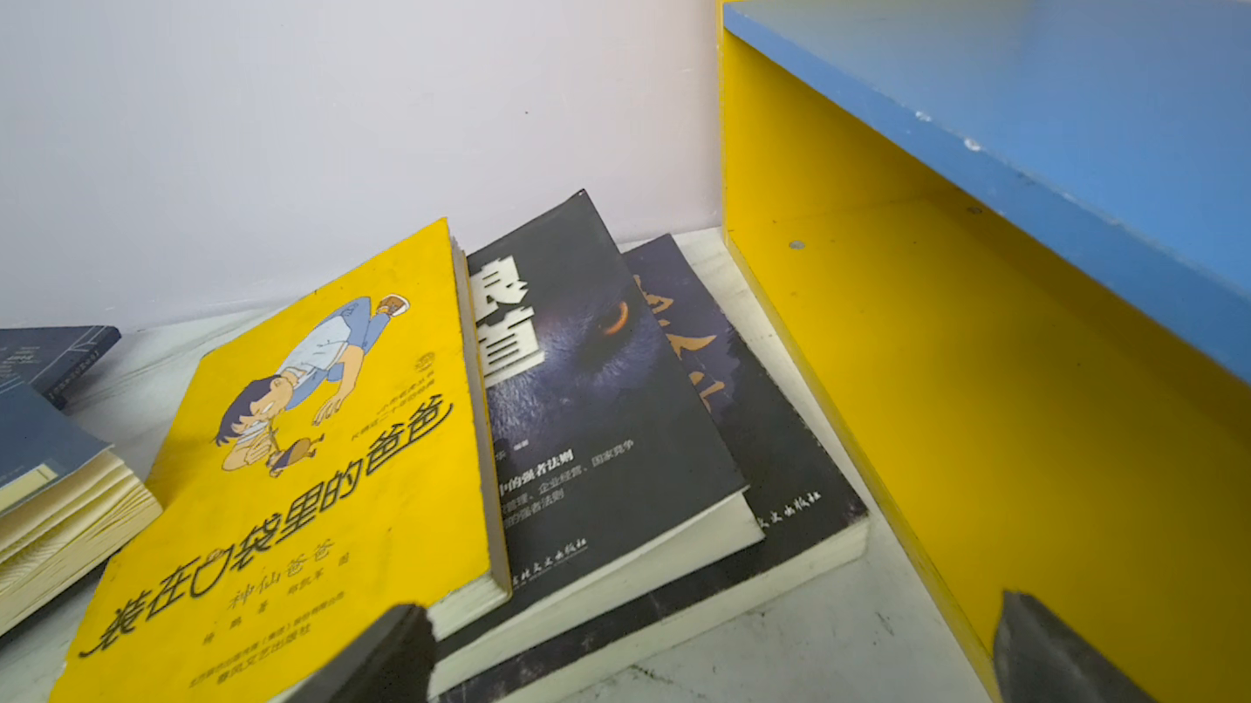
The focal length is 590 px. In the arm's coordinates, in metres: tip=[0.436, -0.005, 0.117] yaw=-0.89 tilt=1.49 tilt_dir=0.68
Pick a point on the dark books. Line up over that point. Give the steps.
Dark books: pixel (593, 402)
Spot straight below the gripper: below the image
Gap right in the image: about -0.042 m
Gap up in the image: about 0.114 m
Image right, in the arm's axes = (cos(yaw), sin(yaw)) = (cos(-0.89), sin(-0.89)) = (0.629, -0.777)
Image up, in the arm's axes = (-sin(yaw), cos(yaw)) = (0.777, 0.629)
Move = gap right * image right + gap up * image up = -0.042 * (0.629, -0.777) + 0.114 * (0.777, 0.629) = (0.062, 0.104) m
Goal = tip + move = (0.436, -0.005) + (0.062, 0.104) = (0.498, 0.099) m
Length of the move = sqrt(0.062^2 + 0.104^2) = 0.121 m
Lined up to begin with (within 0.02 m)? 0.121 >= 0.02, so no
